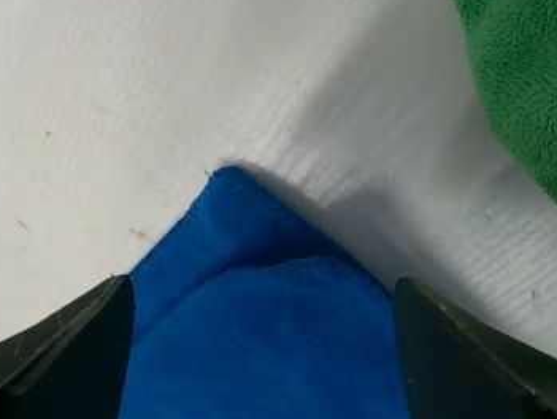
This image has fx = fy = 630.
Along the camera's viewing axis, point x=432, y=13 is 5.8 inches out.
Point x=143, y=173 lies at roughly 8.2 inches from the camera.
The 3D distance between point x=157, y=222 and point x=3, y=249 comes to 3.4 inches.
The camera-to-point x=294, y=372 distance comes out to 8.6 inches.
